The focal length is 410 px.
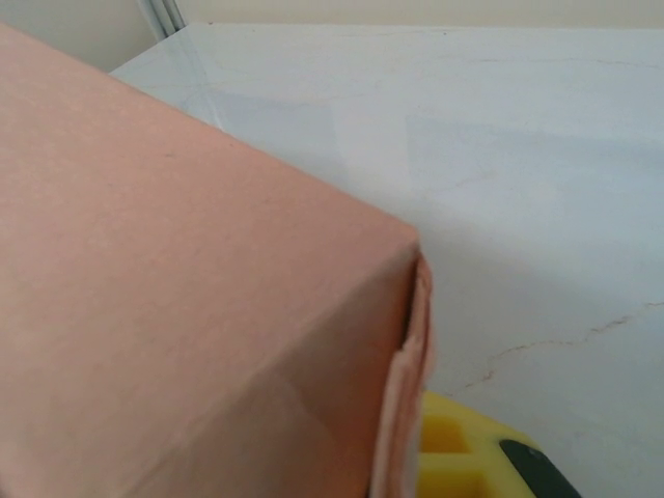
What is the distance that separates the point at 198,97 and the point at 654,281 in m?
0.411

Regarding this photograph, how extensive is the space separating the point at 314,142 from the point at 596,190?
0.194m

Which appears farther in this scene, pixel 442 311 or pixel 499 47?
pixel 499 47

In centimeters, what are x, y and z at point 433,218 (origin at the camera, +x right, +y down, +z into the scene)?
(6.1, -1.8, 24.1)

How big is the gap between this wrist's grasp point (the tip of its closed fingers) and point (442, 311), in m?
0.116

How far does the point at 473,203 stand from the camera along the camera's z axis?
0.242 meters

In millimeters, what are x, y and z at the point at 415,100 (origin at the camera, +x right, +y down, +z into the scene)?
(71, -123, 336)

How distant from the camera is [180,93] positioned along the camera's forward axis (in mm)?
440

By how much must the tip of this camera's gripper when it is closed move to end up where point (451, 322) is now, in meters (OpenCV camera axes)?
(0.056, 0.001, 0.099)

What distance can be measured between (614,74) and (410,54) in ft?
0.569

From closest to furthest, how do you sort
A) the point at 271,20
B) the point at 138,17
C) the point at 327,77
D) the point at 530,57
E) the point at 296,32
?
the point at 530,57 → the point at 327,77 → the point at 296,32 → the point at 271,20 → the point at 138,17

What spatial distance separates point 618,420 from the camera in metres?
0.151

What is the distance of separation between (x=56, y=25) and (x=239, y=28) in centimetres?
24.0

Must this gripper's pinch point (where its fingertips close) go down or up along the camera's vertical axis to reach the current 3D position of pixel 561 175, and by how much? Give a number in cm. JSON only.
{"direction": "up", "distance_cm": 7.8}

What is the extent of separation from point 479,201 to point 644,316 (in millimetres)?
100

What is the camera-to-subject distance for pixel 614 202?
0.222 meters

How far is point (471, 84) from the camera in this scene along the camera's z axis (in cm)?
33.5

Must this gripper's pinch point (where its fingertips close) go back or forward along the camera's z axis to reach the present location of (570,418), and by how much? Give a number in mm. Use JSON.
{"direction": "forward", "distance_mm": 61}

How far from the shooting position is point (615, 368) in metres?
0.164

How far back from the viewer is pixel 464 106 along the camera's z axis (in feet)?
1.034

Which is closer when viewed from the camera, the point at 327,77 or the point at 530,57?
the point at 530,57

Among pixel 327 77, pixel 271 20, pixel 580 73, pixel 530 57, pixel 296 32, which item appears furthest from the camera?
pixel 271 20

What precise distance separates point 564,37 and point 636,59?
68mm

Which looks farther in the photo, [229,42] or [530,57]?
[229,42]

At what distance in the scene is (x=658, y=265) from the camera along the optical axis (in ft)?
0.628

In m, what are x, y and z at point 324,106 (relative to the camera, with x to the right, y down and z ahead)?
(-0.005, -0.125, 0.358)

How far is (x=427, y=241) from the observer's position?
9.02 inches
